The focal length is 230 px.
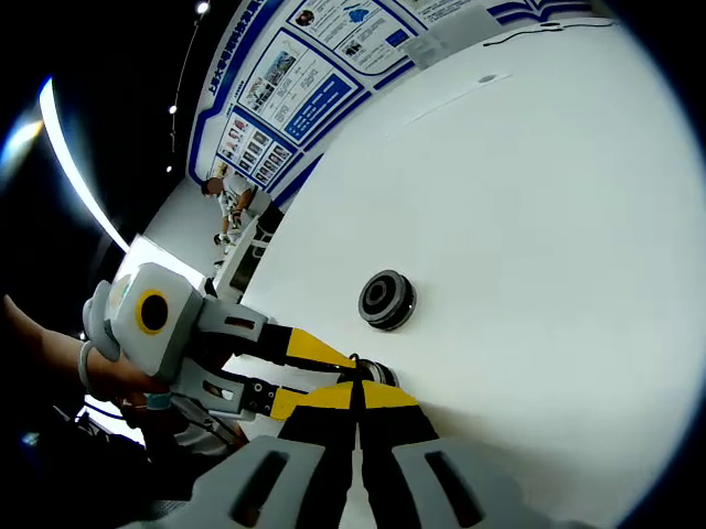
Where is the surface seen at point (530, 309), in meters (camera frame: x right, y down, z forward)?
(0.092, 0.020, 0.099)

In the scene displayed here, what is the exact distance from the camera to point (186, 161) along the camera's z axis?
3080 mm

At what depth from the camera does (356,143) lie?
571mm

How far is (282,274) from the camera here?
1.388 ft

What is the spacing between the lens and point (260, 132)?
2398 mm

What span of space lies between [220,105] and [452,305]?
338.6cm

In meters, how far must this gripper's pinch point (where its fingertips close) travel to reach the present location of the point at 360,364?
0.016

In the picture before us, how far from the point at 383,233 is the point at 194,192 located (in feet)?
16.206

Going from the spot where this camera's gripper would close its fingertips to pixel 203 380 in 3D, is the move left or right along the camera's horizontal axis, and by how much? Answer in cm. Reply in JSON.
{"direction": "left", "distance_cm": 10.9}

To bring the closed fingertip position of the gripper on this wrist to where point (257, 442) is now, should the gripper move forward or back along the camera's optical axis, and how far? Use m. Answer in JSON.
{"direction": "back", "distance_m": 0.076}

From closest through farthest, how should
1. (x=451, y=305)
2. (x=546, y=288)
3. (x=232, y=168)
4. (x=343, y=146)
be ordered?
(x=546, y=288), (x=451, y=305), (x=343, y=146), (x=232, y=168)

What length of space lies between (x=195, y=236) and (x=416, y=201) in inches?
184.23

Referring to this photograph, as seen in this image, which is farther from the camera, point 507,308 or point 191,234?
point 191,234

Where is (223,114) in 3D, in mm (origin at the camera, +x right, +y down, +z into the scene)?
(-1744, -2062, 2144)

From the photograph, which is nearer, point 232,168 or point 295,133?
point 295,133

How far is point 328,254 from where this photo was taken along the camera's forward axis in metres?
0.318

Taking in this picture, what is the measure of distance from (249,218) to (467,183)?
2.406 m

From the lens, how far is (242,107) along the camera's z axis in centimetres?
204.7

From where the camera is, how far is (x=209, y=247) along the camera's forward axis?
3.790 meters

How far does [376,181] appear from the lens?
32.9 centimetres

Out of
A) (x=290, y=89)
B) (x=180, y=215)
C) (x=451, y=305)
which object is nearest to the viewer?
(x=451, y=305)

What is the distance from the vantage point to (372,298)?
16.9 cm

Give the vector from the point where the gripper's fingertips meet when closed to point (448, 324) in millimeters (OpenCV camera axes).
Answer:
(52, -29, 9)

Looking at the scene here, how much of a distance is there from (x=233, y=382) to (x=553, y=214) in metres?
0.234

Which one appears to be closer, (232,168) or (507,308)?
(507,308)

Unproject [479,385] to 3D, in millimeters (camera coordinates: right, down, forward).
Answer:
(64, 59, 100)

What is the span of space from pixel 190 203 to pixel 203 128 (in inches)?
68.62
